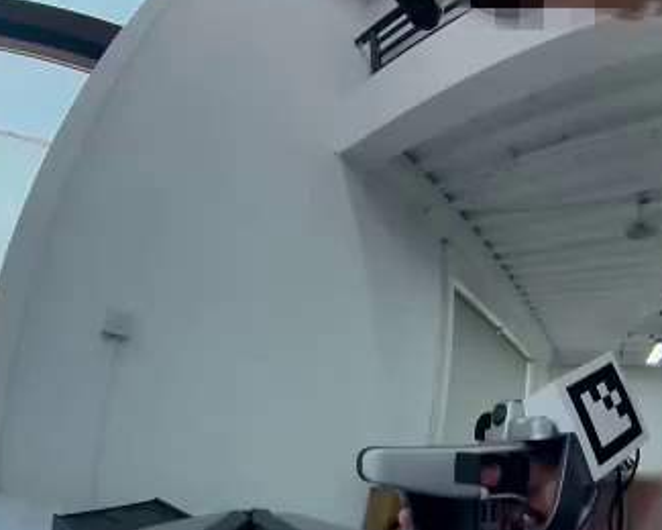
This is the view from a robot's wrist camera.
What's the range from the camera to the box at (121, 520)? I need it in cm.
Estimated at 33.3 cm.
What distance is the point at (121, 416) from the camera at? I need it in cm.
I'd say 67.4 cm.
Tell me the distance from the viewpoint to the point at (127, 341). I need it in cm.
About 76.1 cm.
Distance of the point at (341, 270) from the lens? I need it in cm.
Depth: 152.6 cm.
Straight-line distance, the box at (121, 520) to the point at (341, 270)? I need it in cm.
About 133.2 cm.
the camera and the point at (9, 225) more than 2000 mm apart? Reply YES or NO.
NO
